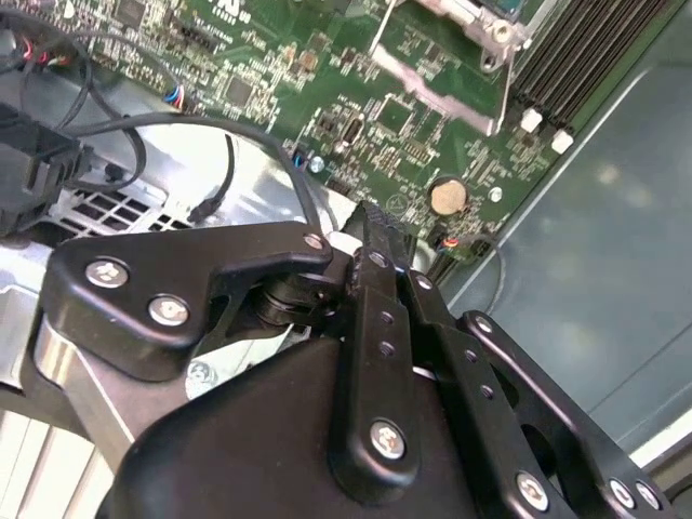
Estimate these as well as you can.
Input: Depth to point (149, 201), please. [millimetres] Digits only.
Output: 251
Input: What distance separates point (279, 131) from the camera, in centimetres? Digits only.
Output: 22.4
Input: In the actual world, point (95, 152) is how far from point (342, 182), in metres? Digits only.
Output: 0.141
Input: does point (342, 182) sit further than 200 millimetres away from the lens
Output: Yes
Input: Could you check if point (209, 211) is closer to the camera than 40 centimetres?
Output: Yes
